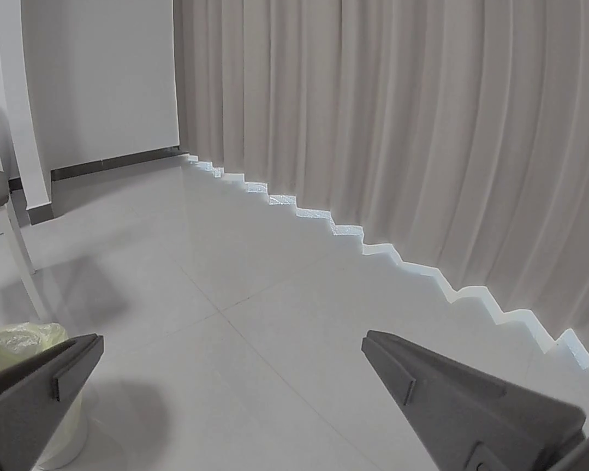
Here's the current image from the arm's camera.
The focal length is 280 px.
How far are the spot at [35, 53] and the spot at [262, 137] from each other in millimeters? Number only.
1680
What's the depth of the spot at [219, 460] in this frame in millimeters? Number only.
481
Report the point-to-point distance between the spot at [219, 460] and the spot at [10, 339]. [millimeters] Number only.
475
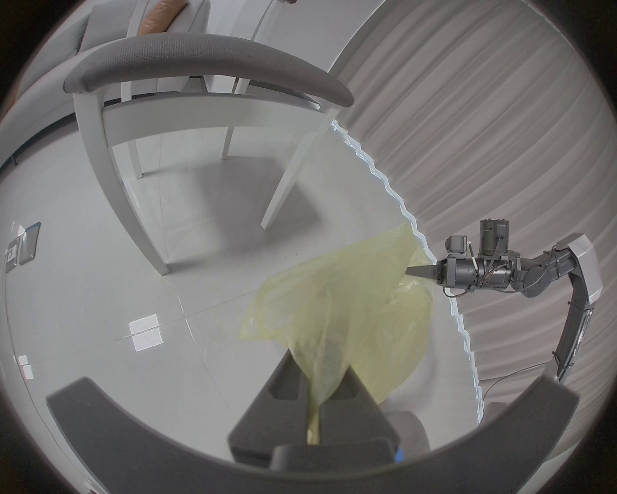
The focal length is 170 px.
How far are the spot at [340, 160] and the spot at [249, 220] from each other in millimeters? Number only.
873
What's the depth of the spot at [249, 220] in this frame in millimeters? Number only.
530
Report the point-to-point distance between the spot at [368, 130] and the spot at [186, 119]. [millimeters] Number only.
1652
